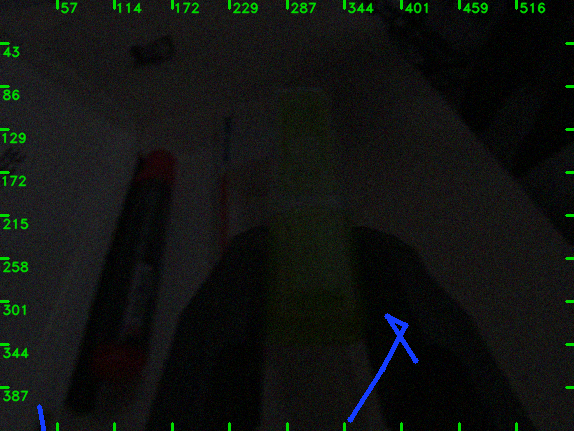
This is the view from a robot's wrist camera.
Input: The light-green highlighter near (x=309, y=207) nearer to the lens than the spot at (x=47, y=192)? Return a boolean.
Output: true
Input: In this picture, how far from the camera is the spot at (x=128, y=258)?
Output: about 13.5 centimeters
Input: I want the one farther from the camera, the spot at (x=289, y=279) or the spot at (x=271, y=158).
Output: the spot at (x=271, y=158)
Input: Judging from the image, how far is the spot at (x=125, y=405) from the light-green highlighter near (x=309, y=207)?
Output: about 9.0 centimeters
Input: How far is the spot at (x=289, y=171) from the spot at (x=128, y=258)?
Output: about 7.1 centimeters
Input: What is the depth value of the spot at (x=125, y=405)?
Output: about 11.5 centimeters
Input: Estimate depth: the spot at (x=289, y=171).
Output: about 11.8 centimeters
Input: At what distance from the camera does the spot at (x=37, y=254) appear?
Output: about 12.6 centimeters
